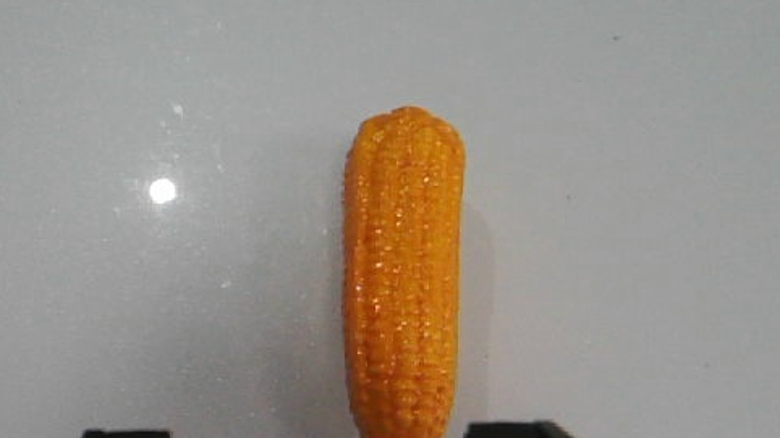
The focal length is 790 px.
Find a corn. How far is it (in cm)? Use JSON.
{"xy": [405, 168], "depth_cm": 28.1}
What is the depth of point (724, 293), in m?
0.303
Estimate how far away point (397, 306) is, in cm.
26.5
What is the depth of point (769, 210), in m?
0.315
